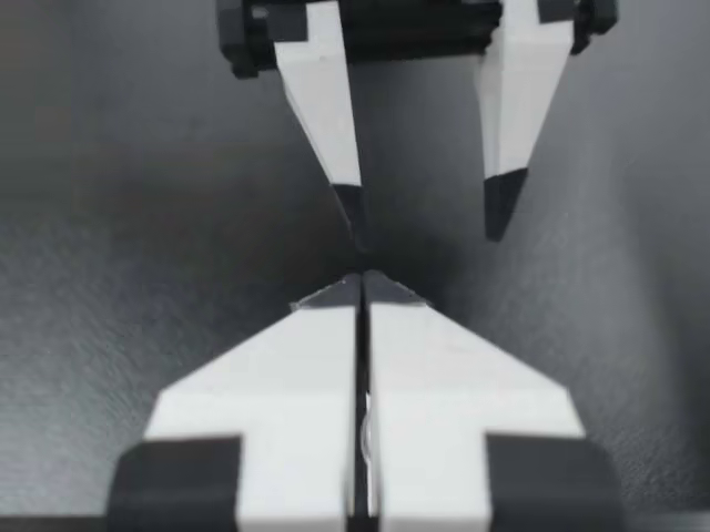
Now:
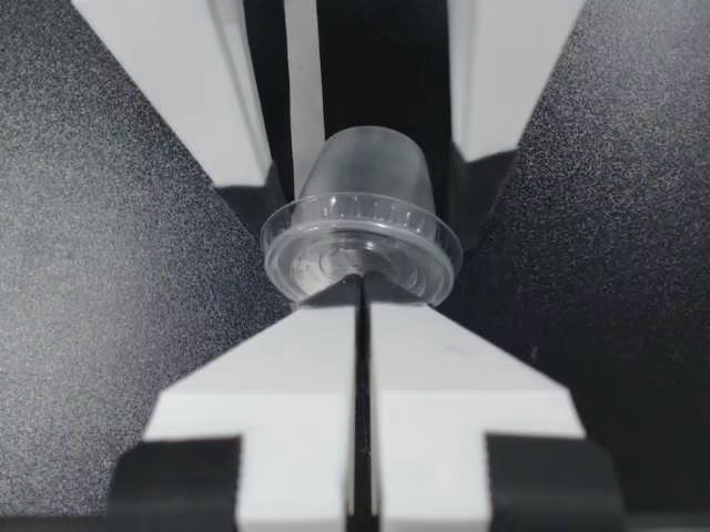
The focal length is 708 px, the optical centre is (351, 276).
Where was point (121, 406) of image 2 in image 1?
out of view
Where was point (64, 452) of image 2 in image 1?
out of view
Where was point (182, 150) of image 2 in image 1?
hidden
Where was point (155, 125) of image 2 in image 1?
hidden
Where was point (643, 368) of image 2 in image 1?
out of view
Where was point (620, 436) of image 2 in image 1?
out of view
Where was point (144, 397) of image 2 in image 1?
out of view
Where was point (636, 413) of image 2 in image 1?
out of view
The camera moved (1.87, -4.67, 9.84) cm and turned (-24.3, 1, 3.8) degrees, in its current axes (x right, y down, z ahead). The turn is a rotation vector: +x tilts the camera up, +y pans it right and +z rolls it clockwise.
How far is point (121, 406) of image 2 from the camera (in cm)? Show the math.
Same point in image 1: out of view, so can't triangulate
Depth ≈ 18.2 cm
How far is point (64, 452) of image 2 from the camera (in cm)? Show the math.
Same point in image 1: out of view, so can't triangulate
Depth ≈ 18.0 cm
